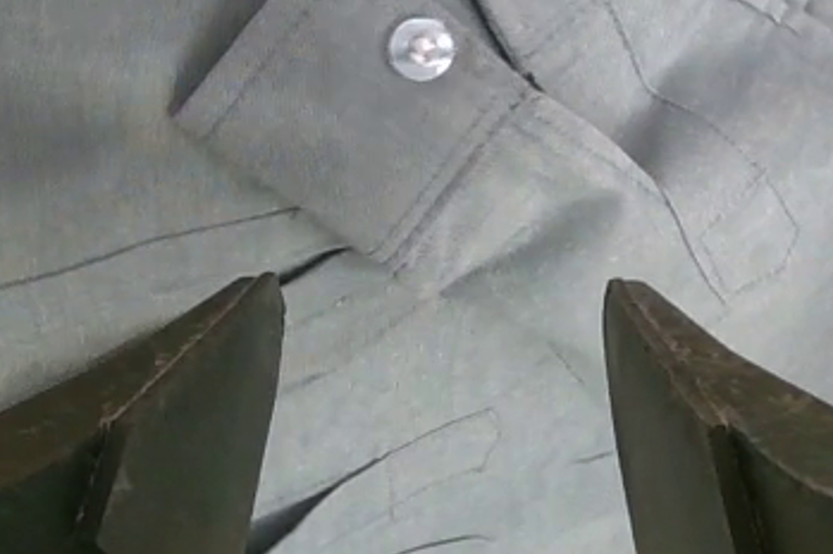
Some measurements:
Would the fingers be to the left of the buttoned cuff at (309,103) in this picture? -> no
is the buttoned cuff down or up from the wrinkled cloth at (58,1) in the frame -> down
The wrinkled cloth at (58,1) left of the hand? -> yes
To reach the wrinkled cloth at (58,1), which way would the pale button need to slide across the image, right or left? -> left
